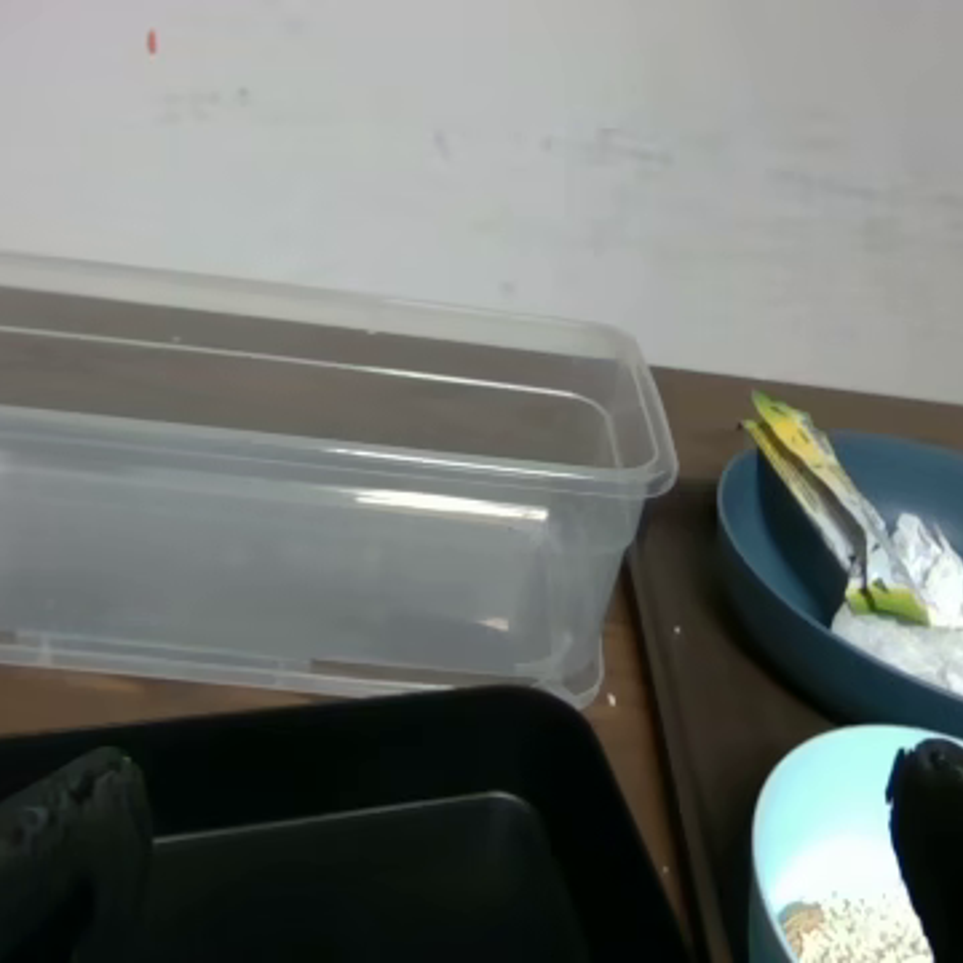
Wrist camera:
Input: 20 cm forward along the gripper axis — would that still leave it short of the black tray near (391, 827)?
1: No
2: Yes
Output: 1
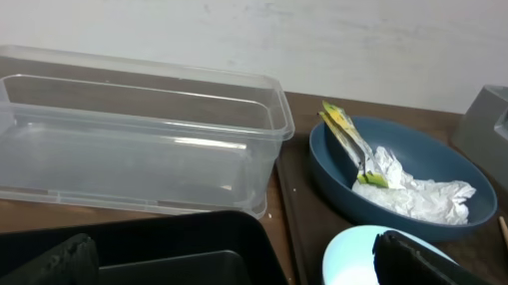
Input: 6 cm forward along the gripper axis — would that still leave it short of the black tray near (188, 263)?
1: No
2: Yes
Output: 2
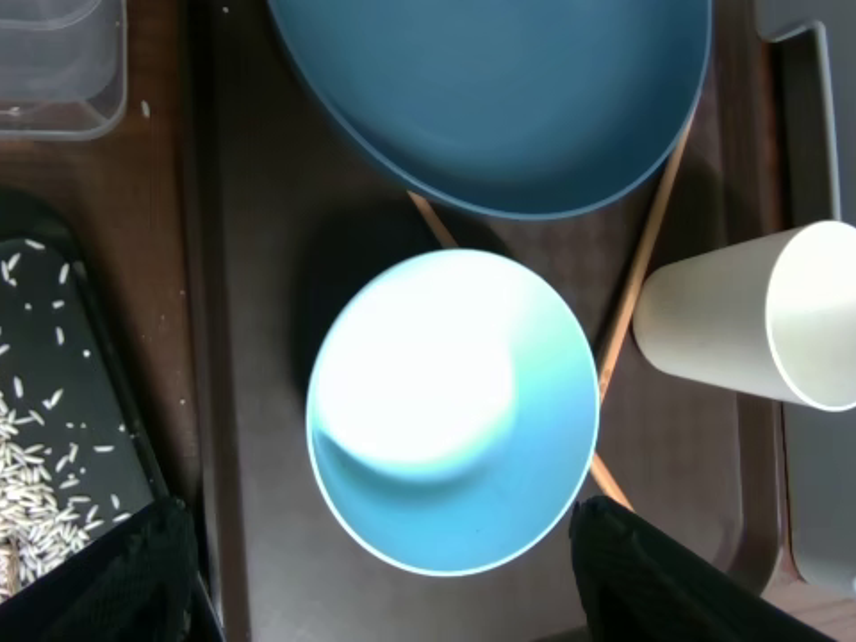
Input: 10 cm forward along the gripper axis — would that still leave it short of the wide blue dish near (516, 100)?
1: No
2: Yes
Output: 2
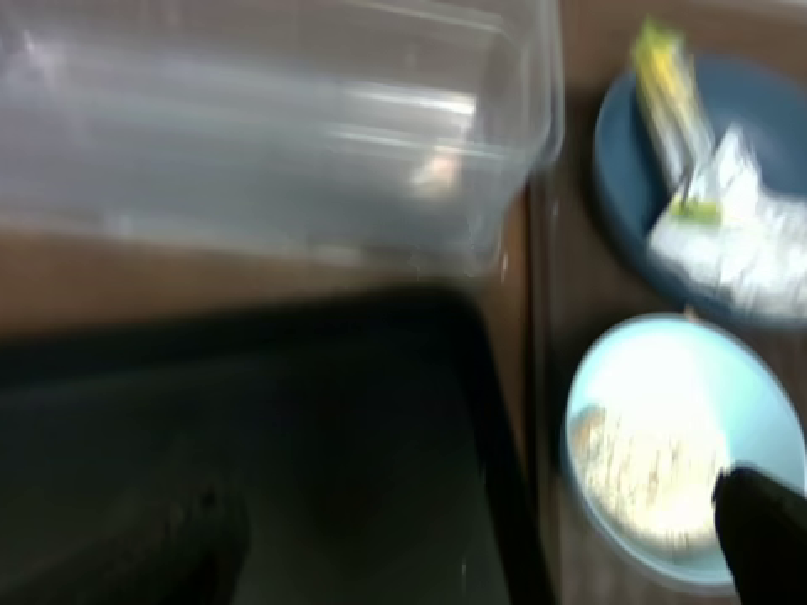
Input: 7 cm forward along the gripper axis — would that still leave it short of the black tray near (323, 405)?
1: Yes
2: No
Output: 1
